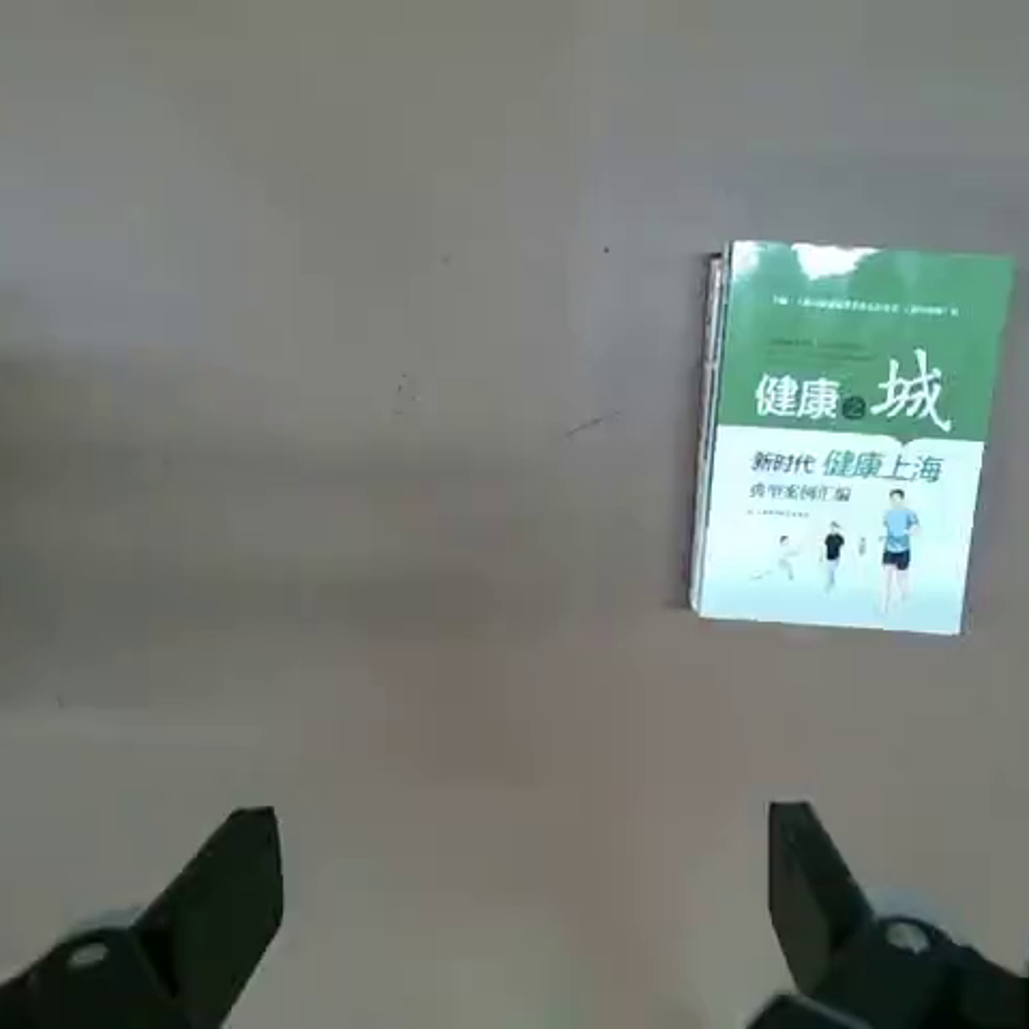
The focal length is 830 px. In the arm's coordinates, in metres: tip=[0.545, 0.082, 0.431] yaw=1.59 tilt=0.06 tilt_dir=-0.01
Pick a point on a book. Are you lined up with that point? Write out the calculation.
Book: at (847, 354)
Going straight down, the gripper lands at: (568, 490)
Offset right in the image ~ 0.176 m
Offset up in the image ~ 0.090 m
Image right, in the arm's axes = (cos(yaw), sin(yaw)) = (cos(1.59), sin(1.59)) = (-0.019, 1.000)
Image up, in the arm's axes = (-sin(yaw), cos(yaw)) = (-1.000, -0.019)
Move = offset right * image right + offset up * image up = 0.176 * (-0.019, 1.000) + 0.090 * (-1.000, -0.019) = (-0.093, 0.174) m
Goal = tip + move = (0.545, 0.082) + (-0.093, 0.174) = (0.452, 0.256) m
Length of the move = sqrt((-0.093)**2 + 0.174**2) = 0.197 m
Lined up (within 0.02 m)? 0.197 >= 0.02, so no
